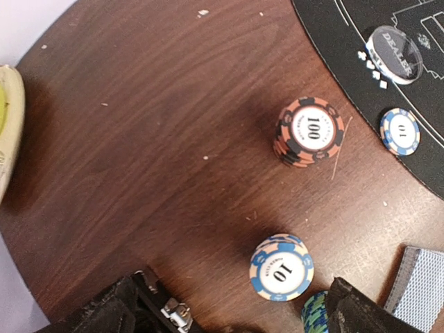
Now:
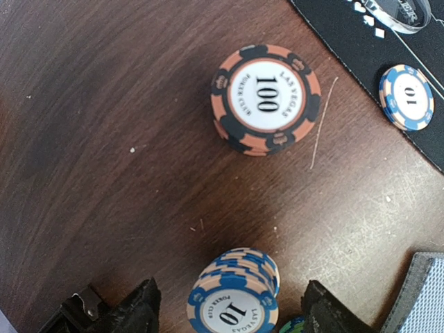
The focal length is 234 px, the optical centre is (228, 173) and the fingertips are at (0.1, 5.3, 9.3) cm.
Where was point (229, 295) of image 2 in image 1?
[282, 256]
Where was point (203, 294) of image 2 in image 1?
[265, 256]
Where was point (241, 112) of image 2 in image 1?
[299, 137]
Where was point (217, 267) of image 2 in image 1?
[271, 240]
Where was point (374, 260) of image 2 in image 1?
[376, 249]
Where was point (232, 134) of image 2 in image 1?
[293, 150]
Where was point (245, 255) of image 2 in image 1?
[288, 236]
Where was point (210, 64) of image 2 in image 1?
[267, 101]
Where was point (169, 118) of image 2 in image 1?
[236, 138]
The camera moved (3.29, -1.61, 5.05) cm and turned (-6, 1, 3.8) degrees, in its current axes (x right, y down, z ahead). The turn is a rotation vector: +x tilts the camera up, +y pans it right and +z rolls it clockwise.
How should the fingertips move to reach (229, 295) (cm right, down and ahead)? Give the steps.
Same point in image 1: (282, 256)
Lens distortion: too large to triangulate
Depth ≈ 8.6 cm
Right of the camera ≈ 0.0 cm
Down from the camera ≈ 4.9 cm
From the fingertips = (right, down, depth) - fingertips = (0.0, 4.9, 8.6) - (0.1, 5.3, 9.3) = (-0.1, -0.4, -0.7) cm
Would the fingertips close on that exact spot? yes
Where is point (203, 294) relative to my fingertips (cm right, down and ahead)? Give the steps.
Same point in image 1: (265, 256)
Lens distortion: too large to triangulate
Depth ≈ 8.7 cm
Right of the camera ≈ -1.0 cm
Down from the camera ≈ 5.0 cm
From the fingertips = (right, down, depth) - fingertips = (-1.0, 5.0, 8.7) - (0.1, 5.3, 9.3) = (-1.1, -0.3, -0.6) cm
Would the fingertips close on that exact spot? yes
